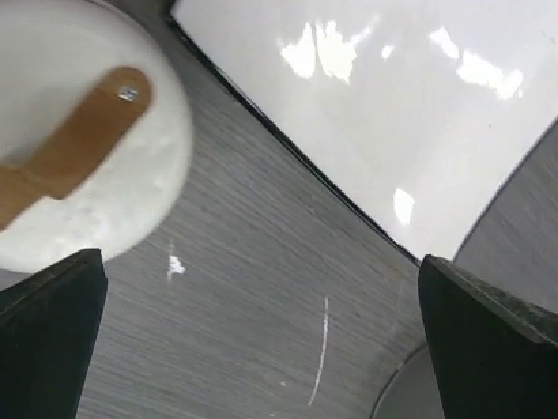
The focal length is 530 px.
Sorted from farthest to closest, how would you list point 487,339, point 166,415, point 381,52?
point 166,415
point 381,52
point 487,339

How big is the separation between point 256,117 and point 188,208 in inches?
2.18

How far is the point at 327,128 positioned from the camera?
0.245m

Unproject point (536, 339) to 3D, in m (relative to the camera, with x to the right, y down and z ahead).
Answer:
(0.042, 0.021, 0.088)

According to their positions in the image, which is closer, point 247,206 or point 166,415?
point 247,206

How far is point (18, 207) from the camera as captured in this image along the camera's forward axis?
0.189m

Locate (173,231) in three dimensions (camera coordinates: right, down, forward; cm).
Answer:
(-5.0, 1.1, 25.1)

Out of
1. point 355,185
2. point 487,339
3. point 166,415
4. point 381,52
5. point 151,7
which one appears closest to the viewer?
point 487,339

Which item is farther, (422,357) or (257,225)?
(422,357)

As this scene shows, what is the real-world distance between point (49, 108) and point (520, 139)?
0.827ft

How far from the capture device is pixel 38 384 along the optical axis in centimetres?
10.5

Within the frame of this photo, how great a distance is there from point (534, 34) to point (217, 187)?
0.186m

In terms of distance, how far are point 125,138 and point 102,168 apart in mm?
14

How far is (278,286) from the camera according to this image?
0.958 ft

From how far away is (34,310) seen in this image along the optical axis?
10.3 centimetres

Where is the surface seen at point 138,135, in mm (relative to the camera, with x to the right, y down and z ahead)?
(-53, -28, 201)

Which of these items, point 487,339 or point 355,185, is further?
point 355,185

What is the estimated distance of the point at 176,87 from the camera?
0.669ft

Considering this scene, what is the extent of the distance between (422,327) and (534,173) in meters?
0.125

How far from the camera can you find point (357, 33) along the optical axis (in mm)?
235

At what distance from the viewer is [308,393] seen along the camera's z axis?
336 mm

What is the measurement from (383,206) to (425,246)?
0.132ft

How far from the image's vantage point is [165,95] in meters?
0.201
